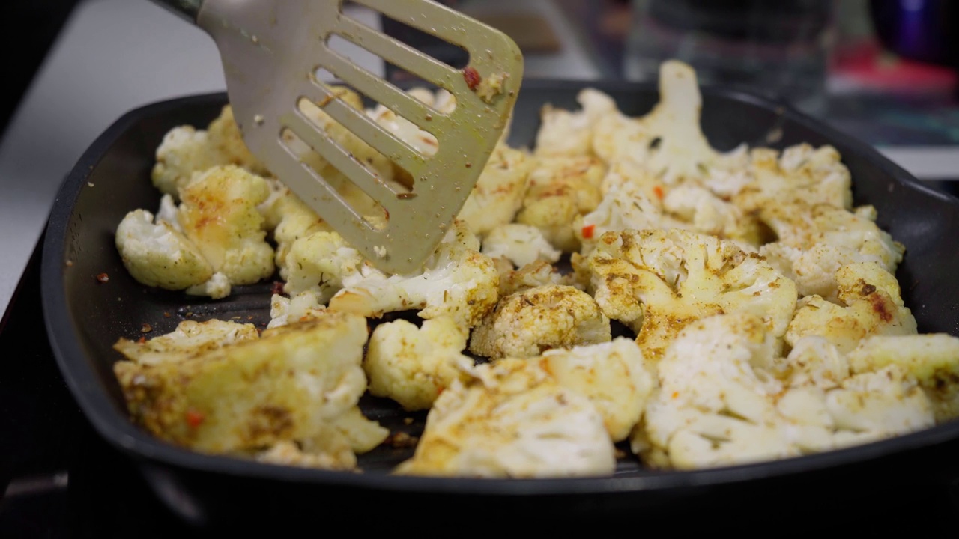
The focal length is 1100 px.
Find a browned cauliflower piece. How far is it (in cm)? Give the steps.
Pixel: (258, 391)
Endpoints: (127, 406), (365, 379)
Apparent size = √((365 - 127)² + (406 - 379)²) = 240 px
Physical size ≈ 5.7 cm
Depth = focal length · physical size / apparent size = 1100 · 5.7 / 240 = 26.1 cm
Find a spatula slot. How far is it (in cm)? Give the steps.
Pixel: (335, 183)
Endpoints: (280, 133), (384, 227)
Apparent size = √((384 - 280)² + (227 - 133)²) = 140 px
Physical size ≈ 4.5 cm
Depth = focal length · physical size / apparent size = 1100 · 4.5 / 140 = 35.4 cm
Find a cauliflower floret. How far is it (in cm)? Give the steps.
Pixel: (767, 398)
Endpoints: (649, 401), (925, 398)
Apparent size = √((925 - 649)² + (401 - 398)²) = 276 px
Physical size ≈ 6.9 cm
Depth = focal length · physical size / apparent size = 1100 · 6.9 / 276 = 27.5 cm
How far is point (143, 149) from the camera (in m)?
0.37
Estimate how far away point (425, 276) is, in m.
0.32
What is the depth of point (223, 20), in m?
0.33
